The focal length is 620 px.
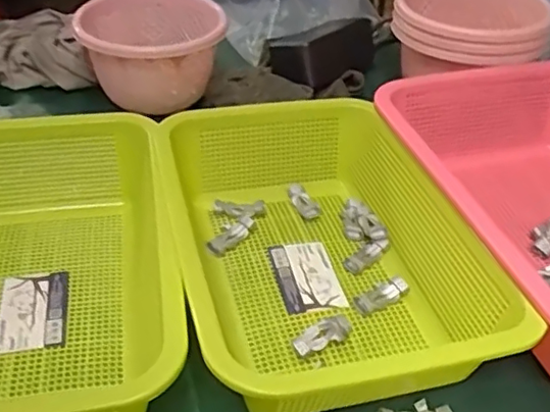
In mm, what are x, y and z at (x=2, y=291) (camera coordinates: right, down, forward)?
(-188, 59, 426)

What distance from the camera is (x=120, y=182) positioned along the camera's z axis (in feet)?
1.657

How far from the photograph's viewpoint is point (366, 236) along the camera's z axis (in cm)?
48.1

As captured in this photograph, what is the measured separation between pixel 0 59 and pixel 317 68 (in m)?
0.330

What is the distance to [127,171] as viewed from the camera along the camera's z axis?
1.644ft

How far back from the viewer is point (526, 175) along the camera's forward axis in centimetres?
54.7

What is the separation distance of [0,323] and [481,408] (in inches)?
12.28

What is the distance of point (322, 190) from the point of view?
0.536 m

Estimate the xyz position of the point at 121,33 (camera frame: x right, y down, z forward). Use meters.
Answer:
(-0.163, -0.184, 0.656)

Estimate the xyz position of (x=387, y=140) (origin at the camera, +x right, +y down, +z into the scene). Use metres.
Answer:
(0.089, -0.053, 0.496)

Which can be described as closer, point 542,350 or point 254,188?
point 542,350

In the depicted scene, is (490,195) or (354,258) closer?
(354,258)

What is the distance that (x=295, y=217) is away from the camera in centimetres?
50.3

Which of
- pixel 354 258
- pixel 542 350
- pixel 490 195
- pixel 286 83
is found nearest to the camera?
pixel 542 350

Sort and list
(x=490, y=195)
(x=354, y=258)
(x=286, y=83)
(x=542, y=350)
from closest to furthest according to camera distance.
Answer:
(x=542, y=350)
(x=354, y=258)
(x=490, y=195)
(x=286, y=83)

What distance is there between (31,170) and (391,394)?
315 mm

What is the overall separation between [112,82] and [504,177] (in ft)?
1.231

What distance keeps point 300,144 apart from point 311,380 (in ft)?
0.854

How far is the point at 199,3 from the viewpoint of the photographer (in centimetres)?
62.9

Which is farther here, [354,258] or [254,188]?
[254,188]

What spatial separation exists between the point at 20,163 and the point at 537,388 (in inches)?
15.69

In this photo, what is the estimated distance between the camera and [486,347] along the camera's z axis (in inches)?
12.78

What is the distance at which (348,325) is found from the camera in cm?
41.3
